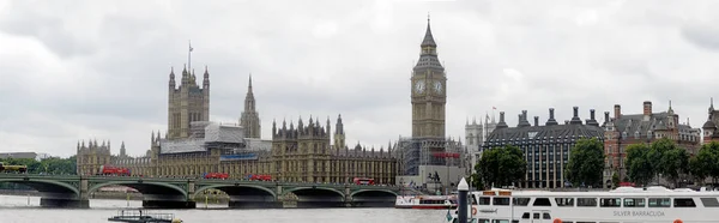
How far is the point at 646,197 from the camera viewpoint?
52875 mm

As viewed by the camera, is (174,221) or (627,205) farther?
(174,221)

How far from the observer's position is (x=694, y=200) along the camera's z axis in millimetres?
51781

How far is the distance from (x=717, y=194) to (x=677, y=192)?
6.25ft

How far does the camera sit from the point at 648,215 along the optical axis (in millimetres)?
52750

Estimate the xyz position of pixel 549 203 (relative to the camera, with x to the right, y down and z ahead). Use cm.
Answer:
(928, 448, 5600)

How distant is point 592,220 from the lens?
54.7m

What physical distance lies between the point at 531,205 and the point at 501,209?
5.07 ft

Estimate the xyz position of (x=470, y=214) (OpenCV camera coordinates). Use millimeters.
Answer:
(5678, 5249, 58688)

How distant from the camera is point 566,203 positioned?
55531 mm

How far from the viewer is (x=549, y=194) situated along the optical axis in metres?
55.8

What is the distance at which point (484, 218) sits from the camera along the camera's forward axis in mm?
57375

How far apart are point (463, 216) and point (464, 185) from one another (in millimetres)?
1545

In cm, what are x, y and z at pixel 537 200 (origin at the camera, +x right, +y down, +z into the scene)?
(876, 440, 5641)

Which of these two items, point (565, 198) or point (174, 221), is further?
point (174, 221)

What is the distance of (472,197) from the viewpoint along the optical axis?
5834cm

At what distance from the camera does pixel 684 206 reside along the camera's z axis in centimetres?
5188

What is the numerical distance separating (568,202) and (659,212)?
187 inches

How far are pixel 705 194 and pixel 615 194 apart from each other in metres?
4.38

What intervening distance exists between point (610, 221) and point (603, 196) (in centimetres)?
123
